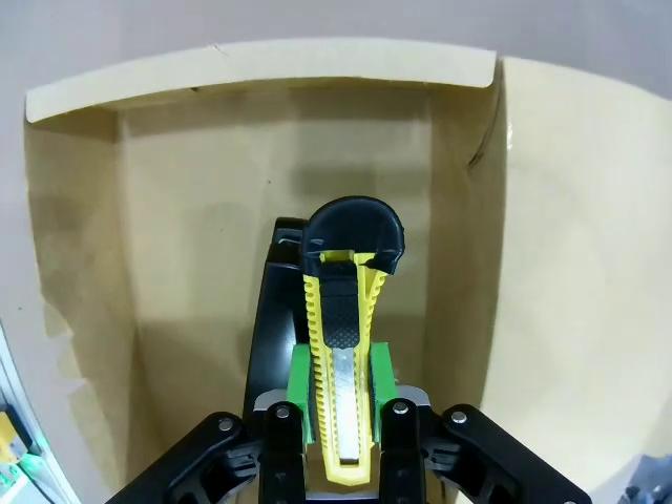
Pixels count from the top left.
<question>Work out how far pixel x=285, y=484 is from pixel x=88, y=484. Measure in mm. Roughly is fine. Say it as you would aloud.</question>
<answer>One hundred forty-four millimetres</answer>
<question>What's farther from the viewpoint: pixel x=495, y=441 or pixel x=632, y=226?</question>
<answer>Pixel x=632, y=226</answer>
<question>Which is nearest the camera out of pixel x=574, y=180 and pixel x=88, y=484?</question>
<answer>Pixel x=574, y=180</answer>
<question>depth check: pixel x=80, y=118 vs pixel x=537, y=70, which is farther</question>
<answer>Pixel x=80, y=118</answer>
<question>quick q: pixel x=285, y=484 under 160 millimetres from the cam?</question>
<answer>Yes</answer>
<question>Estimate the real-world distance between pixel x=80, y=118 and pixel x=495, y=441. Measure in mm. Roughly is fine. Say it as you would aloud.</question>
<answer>Two hundred thirteen millimetres</answer>
